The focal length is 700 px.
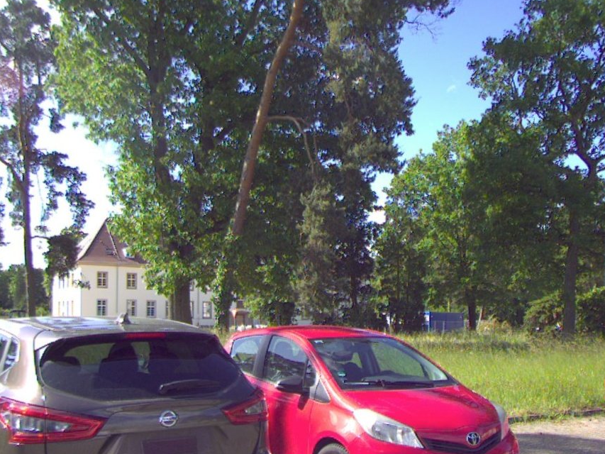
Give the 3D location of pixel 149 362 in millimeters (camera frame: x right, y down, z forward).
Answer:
(-1046, 887, 4649)

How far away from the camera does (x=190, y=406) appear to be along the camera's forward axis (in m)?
3.91

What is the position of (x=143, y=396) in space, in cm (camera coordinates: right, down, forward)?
(-88, 90, 377)

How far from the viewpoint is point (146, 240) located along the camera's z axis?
3148 cm

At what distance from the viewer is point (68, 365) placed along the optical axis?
169 inches

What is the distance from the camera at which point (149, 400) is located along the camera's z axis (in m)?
3.71

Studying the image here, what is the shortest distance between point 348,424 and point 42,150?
4415 cm

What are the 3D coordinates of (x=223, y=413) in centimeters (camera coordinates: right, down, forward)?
(-48, 108, 413)

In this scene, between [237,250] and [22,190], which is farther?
[22,190]

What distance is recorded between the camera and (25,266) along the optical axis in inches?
1691

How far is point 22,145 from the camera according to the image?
44541 millimetres

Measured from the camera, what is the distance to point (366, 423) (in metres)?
5.37

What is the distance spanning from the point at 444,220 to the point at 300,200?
28.8 metres

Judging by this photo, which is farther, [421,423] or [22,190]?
[22,190]

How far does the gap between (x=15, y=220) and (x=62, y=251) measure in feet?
14.3

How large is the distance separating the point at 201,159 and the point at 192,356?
30.6 meters

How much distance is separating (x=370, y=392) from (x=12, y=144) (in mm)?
46506

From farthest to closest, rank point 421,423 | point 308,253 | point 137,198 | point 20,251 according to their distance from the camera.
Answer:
point 20,251 → point 137,198 → point 308,253 → point 421,423

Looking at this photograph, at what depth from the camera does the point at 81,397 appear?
141 inches

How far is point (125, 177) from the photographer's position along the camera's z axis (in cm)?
3267

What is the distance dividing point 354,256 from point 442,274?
7.56 meters

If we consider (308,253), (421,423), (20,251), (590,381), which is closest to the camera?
(421,423)

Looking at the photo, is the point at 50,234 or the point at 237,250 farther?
the point at 50,234
